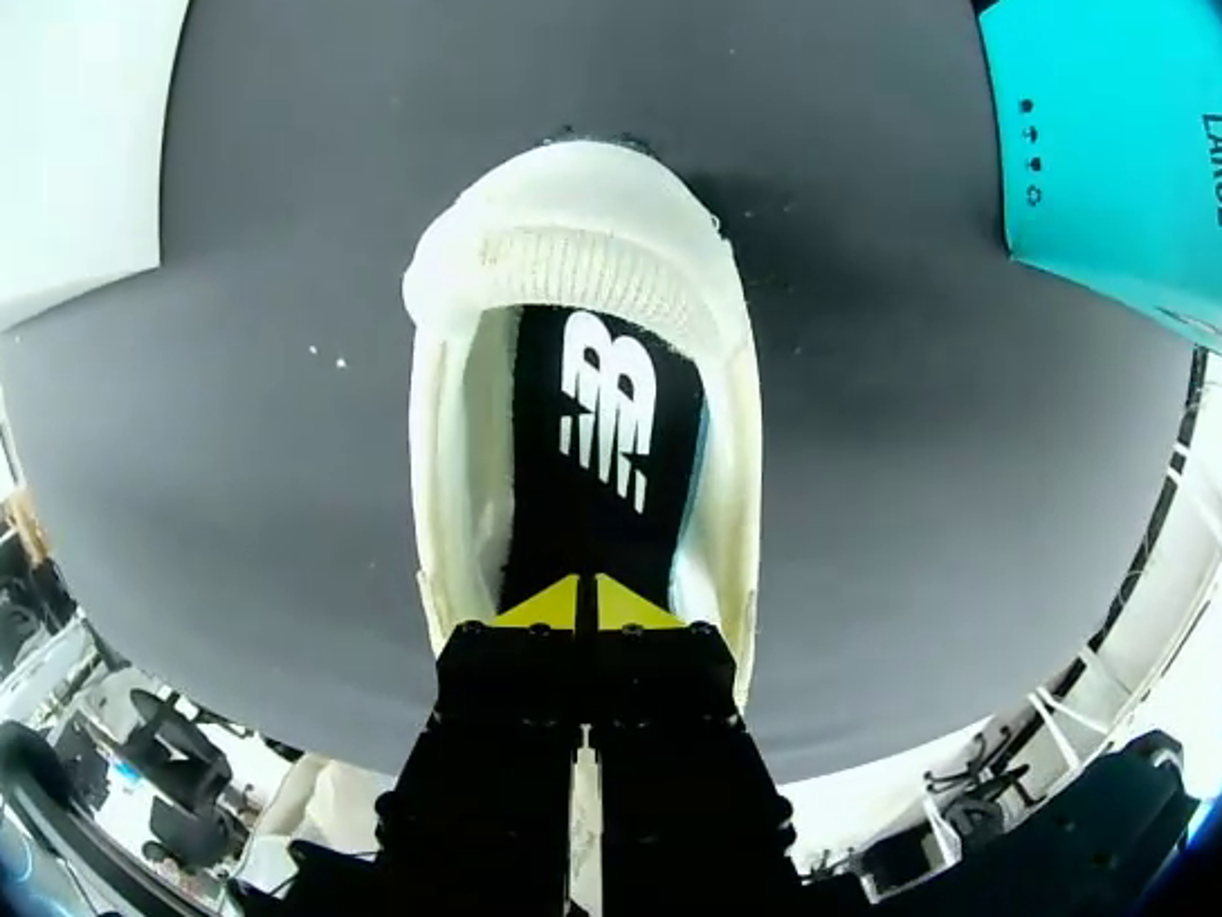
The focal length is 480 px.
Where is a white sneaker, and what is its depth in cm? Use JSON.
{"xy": [582, 428], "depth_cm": 13.6}
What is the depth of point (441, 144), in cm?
14.7
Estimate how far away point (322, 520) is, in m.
0.197
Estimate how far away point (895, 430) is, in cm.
17.7
